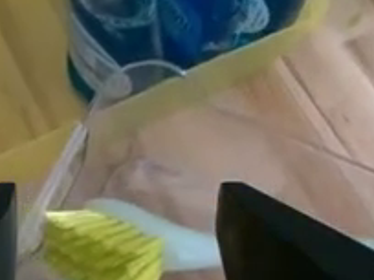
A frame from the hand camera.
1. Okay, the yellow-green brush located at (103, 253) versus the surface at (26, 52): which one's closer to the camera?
the yellow-green brush located at (103, 253)
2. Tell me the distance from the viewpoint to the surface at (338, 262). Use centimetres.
7.8 cm
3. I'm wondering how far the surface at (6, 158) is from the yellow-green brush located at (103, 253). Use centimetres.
9.3 cm
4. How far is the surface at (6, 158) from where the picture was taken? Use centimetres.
33.2 cm
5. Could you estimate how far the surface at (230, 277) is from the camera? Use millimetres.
104 mm
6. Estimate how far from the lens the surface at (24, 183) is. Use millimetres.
378 mm
